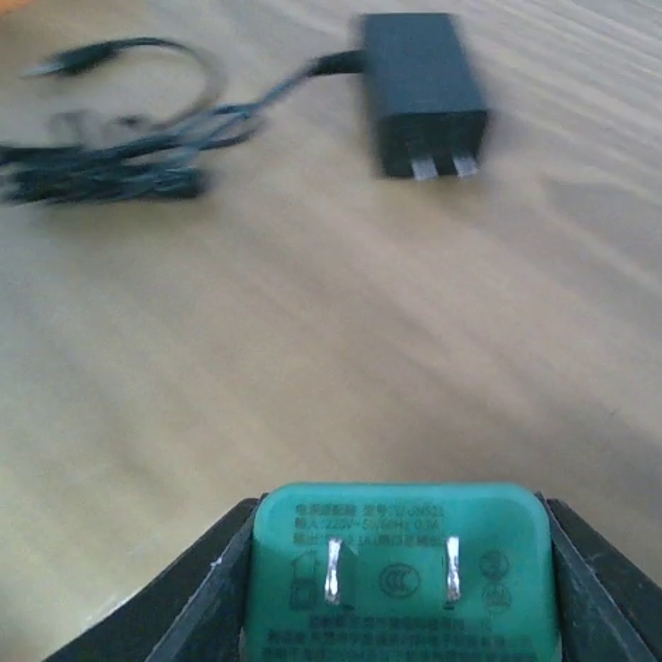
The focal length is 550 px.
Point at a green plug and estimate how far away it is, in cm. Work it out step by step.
Position in the image: (378, 579)
Opposite edges: (250, 580), (552, 580)
Span in the image = 552 - 250 = 302 px
Actual span: about 3.8 cm
Distance from the camera = focal length * actual span / span in the image = 550 * 3.8 / 302 = 6.9 cm
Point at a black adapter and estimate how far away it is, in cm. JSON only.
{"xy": [429, 113], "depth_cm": 15.9}
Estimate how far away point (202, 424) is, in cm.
15.1
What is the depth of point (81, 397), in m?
0.156
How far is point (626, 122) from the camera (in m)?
0.193
